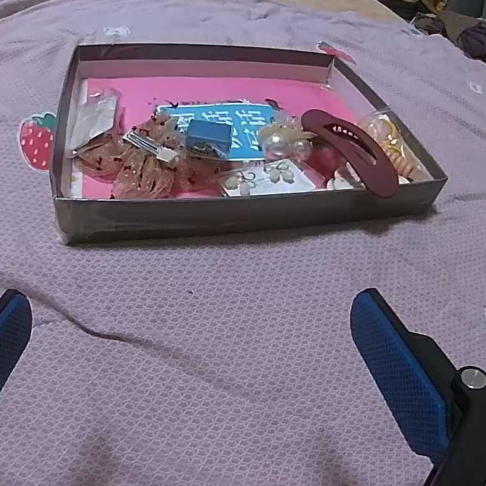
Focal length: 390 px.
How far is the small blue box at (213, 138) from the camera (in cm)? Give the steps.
Physical span ≈ 3.2 cm
Opposite edges: (185, 134), (231, 142)
Apparent span = sqrt((231 - 185)^2 + (142 - 134)^2) = 47 px
Depth = focal length * physical span / apparent span = 390 * 3.2 / 47 = 26.6 cm
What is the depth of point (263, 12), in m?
0.62
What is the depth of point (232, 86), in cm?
41.6
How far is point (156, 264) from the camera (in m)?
0.24
